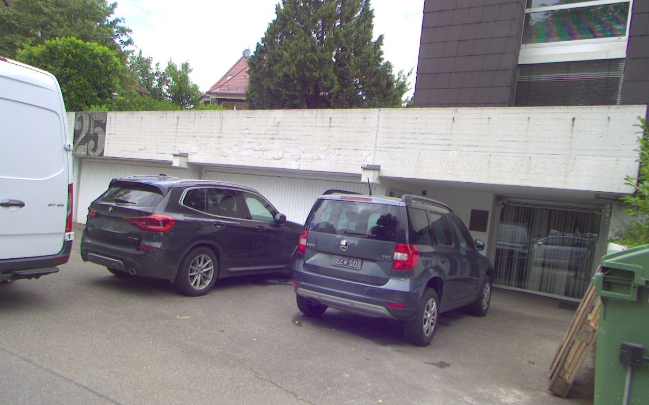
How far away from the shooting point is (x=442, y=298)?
5.64 m

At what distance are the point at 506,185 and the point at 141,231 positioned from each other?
6058 mm

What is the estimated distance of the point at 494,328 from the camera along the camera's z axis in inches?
264

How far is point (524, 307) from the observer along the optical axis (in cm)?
872

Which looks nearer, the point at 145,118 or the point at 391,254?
the point at 391,254

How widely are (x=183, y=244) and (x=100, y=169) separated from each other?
10.1 metres

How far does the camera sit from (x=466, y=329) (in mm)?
6468

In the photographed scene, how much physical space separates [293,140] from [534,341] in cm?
630

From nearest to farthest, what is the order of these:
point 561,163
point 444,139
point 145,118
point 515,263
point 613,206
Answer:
point 561,163, point 444,139, point 613,206, point 515,263, point 145,118

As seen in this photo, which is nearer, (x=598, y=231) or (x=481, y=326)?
(x=481, y=326)

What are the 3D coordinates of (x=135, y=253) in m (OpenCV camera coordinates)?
(-2.44, 0.64, 5.89)

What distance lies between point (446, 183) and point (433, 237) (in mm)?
4491

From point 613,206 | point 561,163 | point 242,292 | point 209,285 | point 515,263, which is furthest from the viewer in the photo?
point 515,263

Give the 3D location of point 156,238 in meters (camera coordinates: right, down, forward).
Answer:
(-2.18, 0.46, 5.90)

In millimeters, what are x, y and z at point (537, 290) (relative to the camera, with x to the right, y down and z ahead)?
(4790, 1911, 10548)

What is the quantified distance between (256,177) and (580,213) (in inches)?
292

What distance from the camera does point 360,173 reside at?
31.6 feet

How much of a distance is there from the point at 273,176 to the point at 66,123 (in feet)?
20.7

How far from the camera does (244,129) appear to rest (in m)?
11.1

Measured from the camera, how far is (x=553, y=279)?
10450mm

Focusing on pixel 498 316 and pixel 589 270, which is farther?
pixel 589 270

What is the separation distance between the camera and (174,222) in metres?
6.24

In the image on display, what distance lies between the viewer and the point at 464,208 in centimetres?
1077
